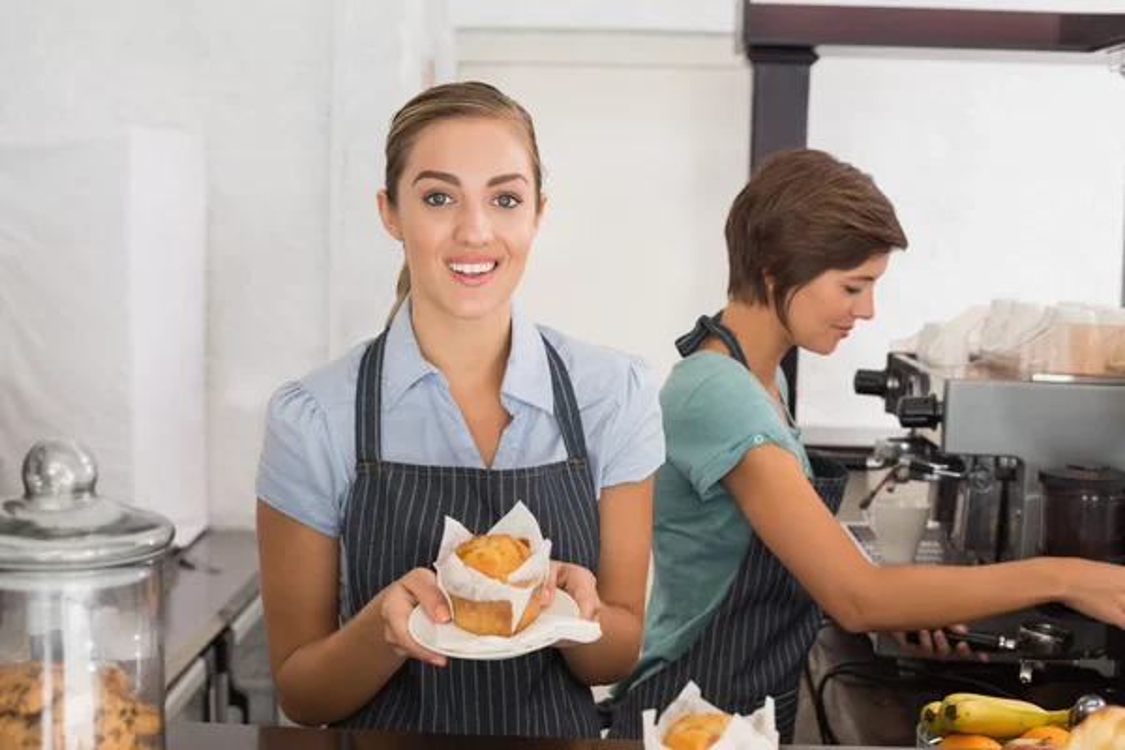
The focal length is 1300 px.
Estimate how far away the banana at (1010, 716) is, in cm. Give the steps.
Opposite edges: (935, 712), (1069, 723)
Actual size ≈ 15.3 cm
Size in pixels = sqrt((1069 - 935)^2 + (723 - 712)^2) = 134 px
Distance = focal length * actual size / size in pixels = 1300 * 15.3 / 134 = 148.4 cm
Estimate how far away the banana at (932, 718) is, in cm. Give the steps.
Opposite edges: (932, 701), (934, 736)
Actual size ≈ 4.0 cm
Size in pixels = sqrt((934 - 932)^2 + (736 - 701)^2) = 35 px
Distance = focal length * actual size / size in pixels = 1300 * 4.0 / 35 = 148.6 cm
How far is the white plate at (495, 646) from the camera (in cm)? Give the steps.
Opposite edges: (415, 643), (595, 623)
Actual size ≈ 17.5 cm
Size in pixels = sqrt((595 - 415)^2 + (643 - 623)^2) = 181 px
Distance = focal length * actual size / size in pixels = 1300 * 17.5 / 181 = 125.7 cm
